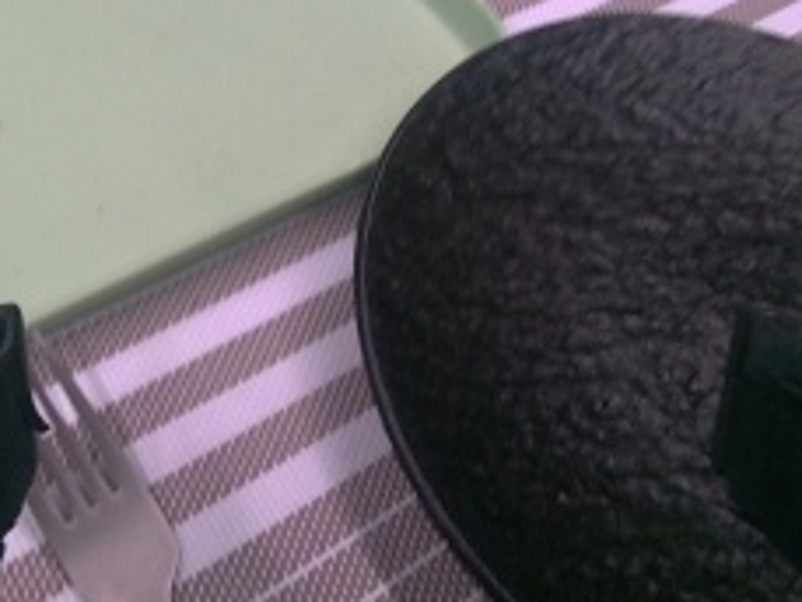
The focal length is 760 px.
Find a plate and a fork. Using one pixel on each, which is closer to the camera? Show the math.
Plate: pixel (684, 341), depth ≈ 19.7 cm
Fork: pixel (106, 540), depth ≈ 16.7 cm
Comparison: 16.7 < 19.7
Answer: fork
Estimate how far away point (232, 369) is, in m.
0.19
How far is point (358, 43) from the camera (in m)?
0.25
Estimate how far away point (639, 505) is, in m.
0.17
